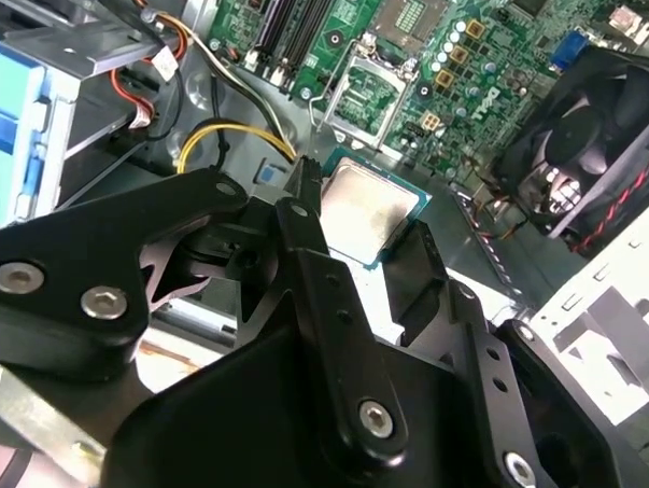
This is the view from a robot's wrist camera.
### Range to pixel x=72, y=69? Answer in inches. No need to be exact. Just the number.
7

### Work out how far pixel x=395, y=168 is from the camera's viewpoint. Answer in inches. No need to be exact. Just the number.
13

### What's the distance from my viewpoint to the black fan seen at x=587, y=155? Answer in inches. No need to be exact. Just the number.
9

### So how far away from us is the cpu seen at x=370, y=201 in this picture? Answer in inches. No need to be exact. Just the number.
6

### Less than 5 in between the lens and pixel x=129, y=340? Reply YES or NO.
YES

### Tell me if pixel x=191, y=262 is beyond 3 in from the camera. Reply YES or NO.
YES

### Find the depth of pixel x=582, y=476. Answer in inches. No need to be exact. Just the number.
3

